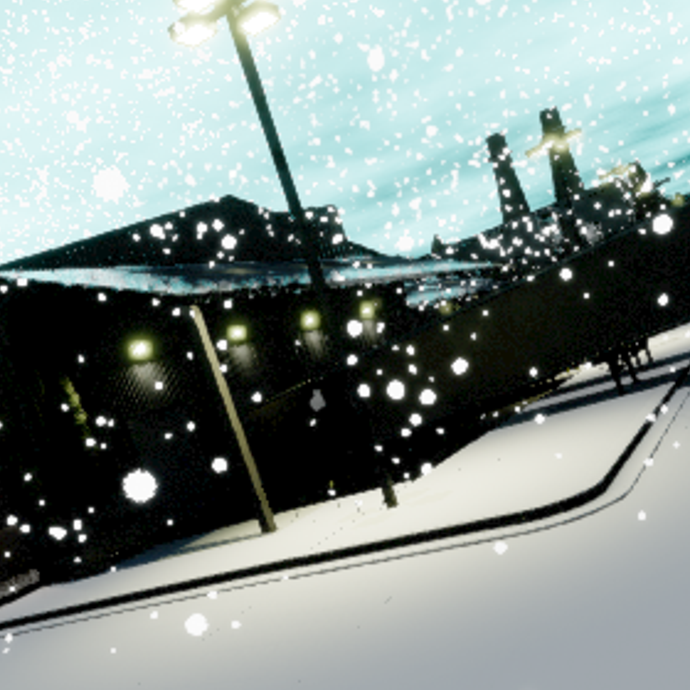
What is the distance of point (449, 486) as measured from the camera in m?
15.9

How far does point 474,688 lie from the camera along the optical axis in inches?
256

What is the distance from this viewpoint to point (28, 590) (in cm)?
2056

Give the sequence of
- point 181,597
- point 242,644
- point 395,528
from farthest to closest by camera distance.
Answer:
1. point 181,597
2. point 395,528
3. point 242,644

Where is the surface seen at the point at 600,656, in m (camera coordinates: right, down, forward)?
(2.21, 2.68, 6.32)

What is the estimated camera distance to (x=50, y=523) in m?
20.1

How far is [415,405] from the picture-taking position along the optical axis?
24275 millimetres

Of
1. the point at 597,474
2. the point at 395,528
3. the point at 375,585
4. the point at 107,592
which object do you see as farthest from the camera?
the point at 107,592

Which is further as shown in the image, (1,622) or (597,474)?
(1,622)

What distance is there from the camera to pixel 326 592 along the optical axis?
38.1ft

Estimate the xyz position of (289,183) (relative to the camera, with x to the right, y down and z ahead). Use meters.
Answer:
(-1.00, -2.85, 15.88)

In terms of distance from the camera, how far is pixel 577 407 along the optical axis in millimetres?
21995

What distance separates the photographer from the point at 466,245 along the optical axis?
65094 millimetres

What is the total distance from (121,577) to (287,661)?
10306 mm

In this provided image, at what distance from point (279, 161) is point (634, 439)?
27.8 ft

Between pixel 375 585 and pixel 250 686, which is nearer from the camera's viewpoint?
pixel 250 686

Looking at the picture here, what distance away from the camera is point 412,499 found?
15882 millimetres

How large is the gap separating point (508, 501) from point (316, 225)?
2591 centimetres

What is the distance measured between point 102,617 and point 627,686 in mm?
12449

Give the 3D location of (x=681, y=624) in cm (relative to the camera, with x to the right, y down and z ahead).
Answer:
(297, 245, 645)

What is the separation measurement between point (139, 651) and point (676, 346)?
2585 cm

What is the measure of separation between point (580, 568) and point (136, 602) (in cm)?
991
